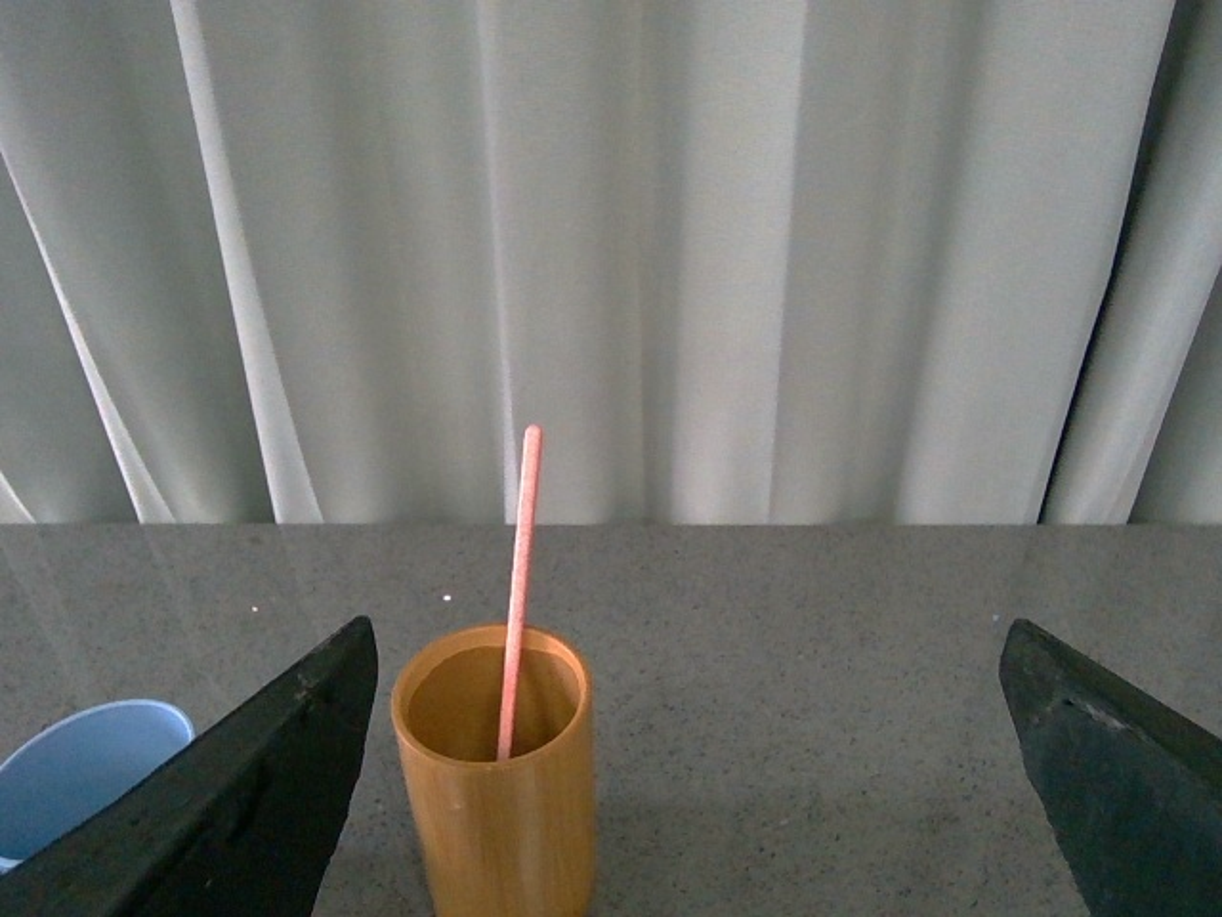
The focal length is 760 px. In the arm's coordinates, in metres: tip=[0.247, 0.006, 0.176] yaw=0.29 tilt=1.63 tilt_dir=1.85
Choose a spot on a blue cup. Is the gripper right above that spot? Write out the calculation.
Blue cup: pixel (86, 759)
Spot straight below the gripper: below the image
Error right in the image: about -0.241 m
Error up in the image: about 0.157 m
Image right, in the arm's axes = (cos(yaw), sin(yaw)) = (cos(0.29), sin(0.29)) = (0.958, 0.286)
Image up, in the arm's axes = (-sin(yaw), cos(yaw)) = (-0.286, 0.958)
Move = error right * image right + error up * image up = -0.241 * (0.958, 0.286) + 0.157 * (-0.286, 0.958) = (-0.276, 0.081) m
Target = tip + move = (0.247, 0.006) + (-0.276, 0.081) = (-0.029, 0.087) m
Length of the move = sqrt((-0.276)^2 + 0.081^2) = 0.288 m
Lined up (within 0.02 m)? 0.288 >= 0.02, so no
